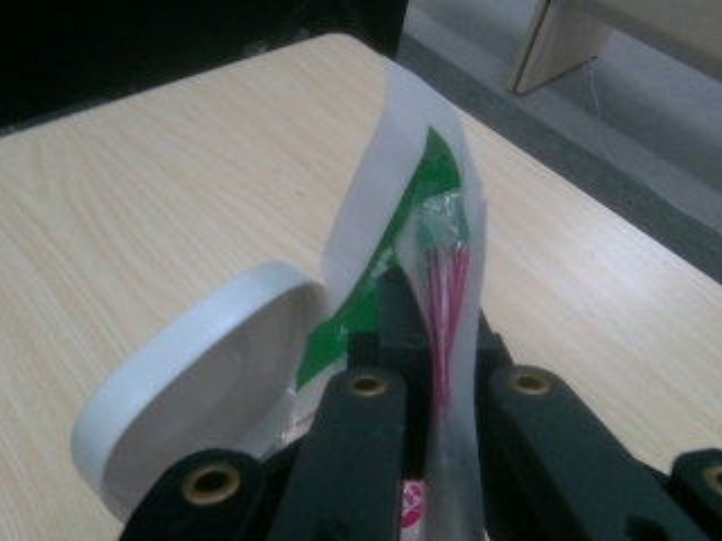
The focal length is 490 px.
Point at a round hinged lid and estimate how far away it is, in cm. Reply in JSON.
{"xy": [197, 395], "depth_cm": 11.6}
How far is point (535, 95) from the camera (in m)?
1.784
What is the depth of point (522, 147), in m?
1.583
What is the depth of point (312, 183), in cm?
39.6
